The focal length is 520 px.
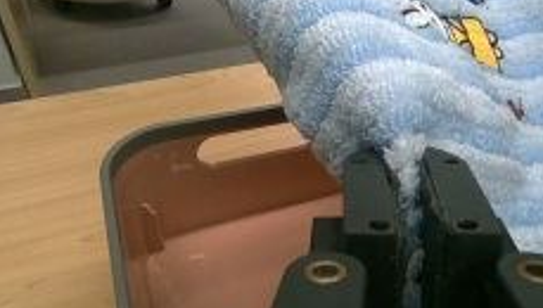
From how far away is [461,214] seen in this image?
0.257 ft

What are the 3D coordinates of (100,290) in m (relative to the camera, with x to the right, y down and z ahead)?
(-0.103, 0.084, 0.333)

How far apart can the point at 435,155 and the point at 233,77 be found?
0.433 m

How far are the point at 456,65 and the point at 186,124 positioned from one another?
20.8 cm

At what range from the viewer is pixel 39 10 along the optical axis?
188.4cm

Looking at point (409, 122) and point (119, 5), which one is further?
point (119, 5)

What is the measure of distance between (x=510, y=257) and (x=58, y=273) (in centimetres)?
32.6

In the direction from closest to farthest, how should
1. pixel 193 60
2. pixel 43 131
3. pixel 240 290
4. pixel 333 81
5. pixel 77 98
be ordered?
pixel 333 81 < pixel 240 290 < pixel 43 131 < pixel 77 98 < pixel 193 60

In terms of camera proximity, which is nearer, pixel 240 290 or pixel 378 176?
pixel 378 176

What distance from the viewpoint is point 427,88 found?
114 millimetres

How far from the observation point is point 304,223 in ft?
1.208

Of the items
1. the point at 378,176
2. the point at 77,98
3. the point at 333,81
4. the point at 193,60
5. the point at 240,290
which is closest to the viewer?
the point at 378,176

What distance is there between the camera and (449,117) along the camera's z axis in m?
0.118

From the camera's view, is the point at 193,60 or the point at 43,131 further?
the point at 193,60

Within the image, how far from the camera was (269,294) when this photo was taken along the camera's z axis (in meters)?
0.324

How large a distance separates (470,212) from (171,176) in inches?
10.64

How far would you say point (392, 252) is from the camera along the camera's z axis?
0.075m

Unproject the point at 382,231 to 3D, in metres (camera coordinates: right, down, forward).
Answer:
(0.017, 0.012, 0.076)

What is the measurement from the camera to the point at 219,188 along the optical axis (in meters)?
0.352

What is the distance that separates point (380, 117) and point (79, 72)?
161.0 centimetres

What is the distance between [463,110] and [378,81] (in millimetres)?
29

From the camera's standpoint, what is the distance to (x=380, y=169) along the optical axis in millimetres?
95

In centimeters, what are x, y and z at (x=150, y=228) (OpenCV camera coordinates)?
(-7.4, 4.7, 33.6)
